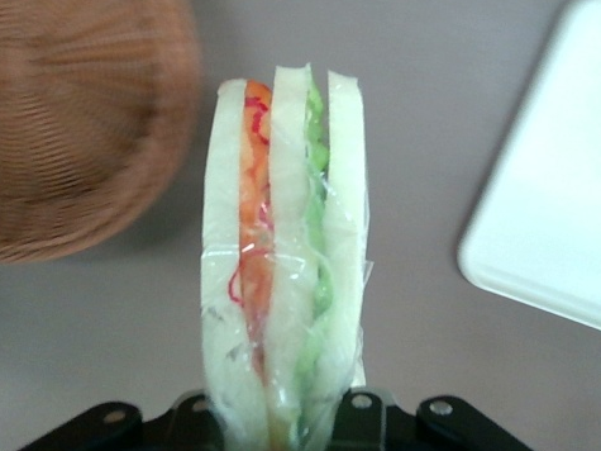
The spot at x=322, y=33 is 0 cm above the table.
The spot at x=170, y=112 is 4 cm above the table.
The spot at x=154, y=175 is 5 cm above the table.
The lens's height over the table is 41 cm.
